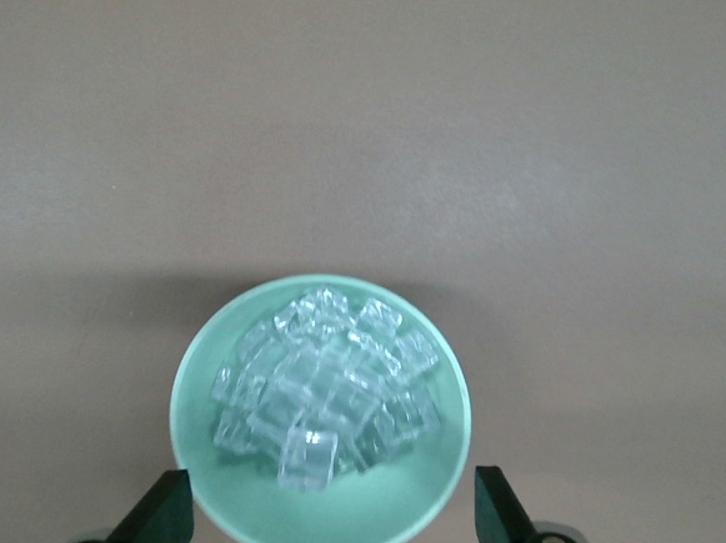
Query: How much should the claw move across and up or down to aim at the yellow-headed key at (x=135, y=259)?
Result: I don't see a yellow-headed key.
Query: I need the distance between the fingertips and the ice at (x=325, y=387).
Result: I estimate 3.0 in.
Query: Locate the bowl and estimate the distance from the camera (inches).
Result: (x=338, y=532), 9.1 in
